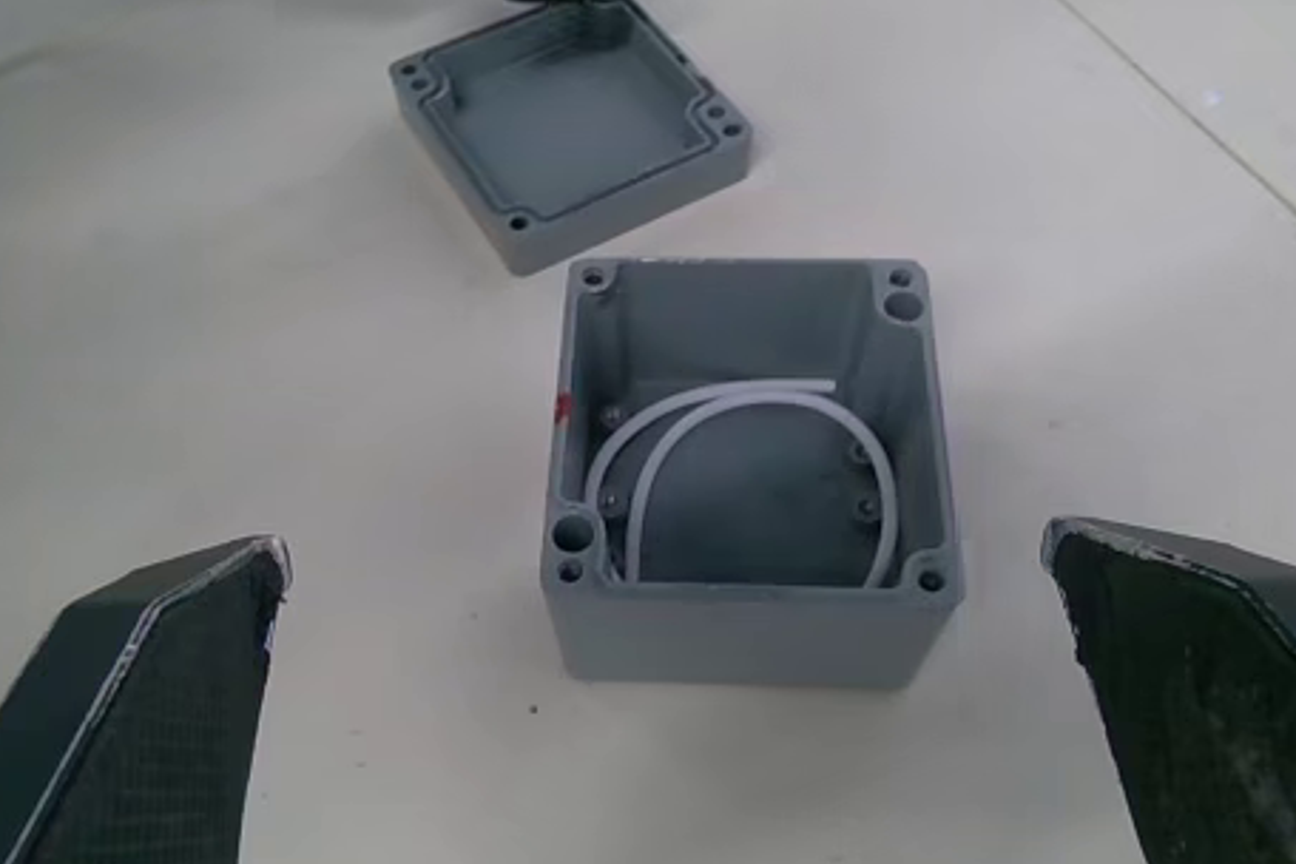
I'm curious how wide the grey box at (572, 126) is.
Answer: 7.1 cm
